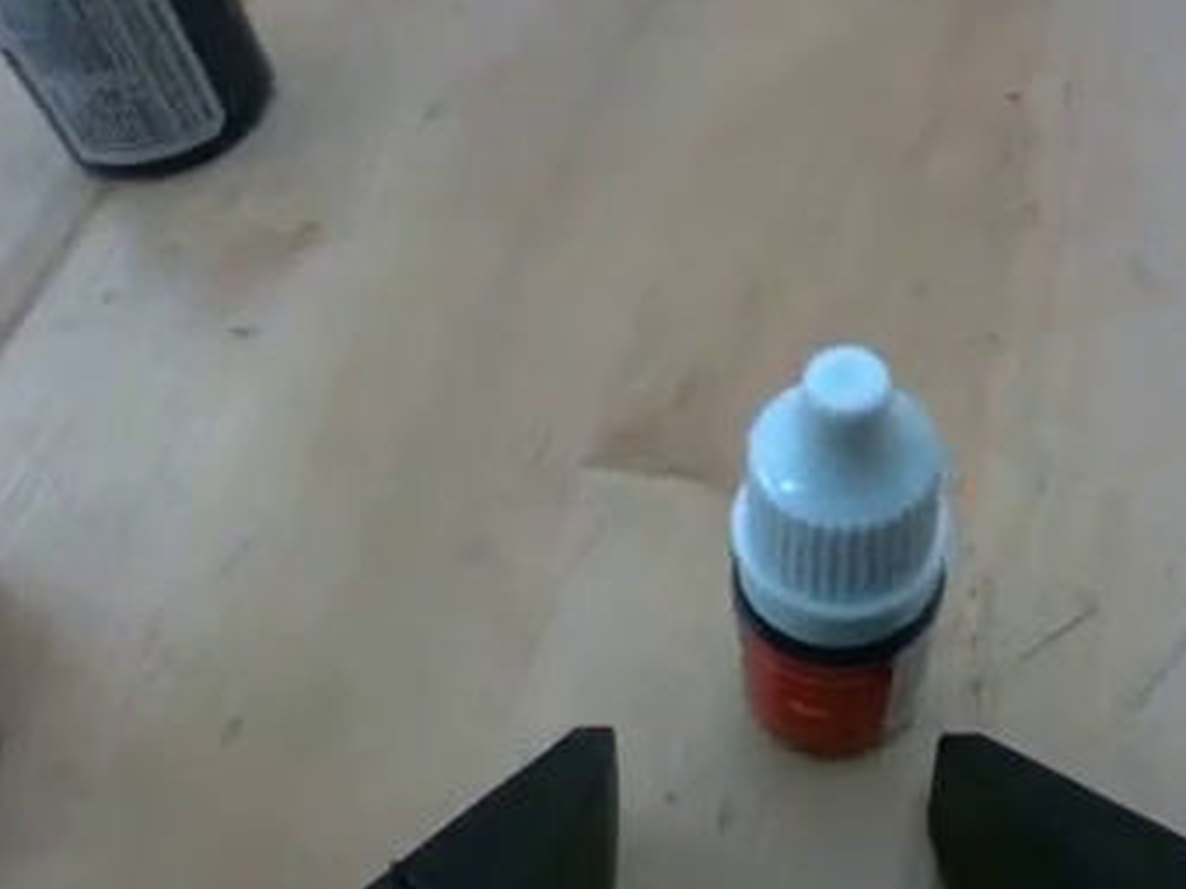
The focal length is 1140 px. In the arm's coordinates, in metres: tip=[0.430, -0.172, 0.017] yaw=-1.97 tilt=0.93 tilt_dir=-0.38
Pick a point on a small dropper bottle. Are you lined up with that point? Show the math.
Small dropper bottle: at (844, 554)
Going straight down, the gripper lands at: (782, 778)
Error right in the picture ≈ 0.004 m
Error up in the picture ≈ 0.004 m
Picture right, in the arm's axes = (cos(yaw), sin(yaw)) = (cos(-1.97), sin(-1.97)) = (-0.389, -0.921)
Picture up, in the arm's axes = (-sin(yaw), cos(yaw)) = (0.921, -0.389)
Move = error right * picture right + error up * picture up = 0.004 * (-0.389, -0.921) + 0.004 * (0.921, -0.389) = (0.002, -0.005) m
New position = tip + move = (0.430, -0.172) + (0.002, -0.005) = (0.432, -0.177) m
Length of the move = sqrt(0.002^2 + (-0.005)^2) = 0.005 m
Lined up (within 0.02 m)? 0.005 < 0.02, so yes
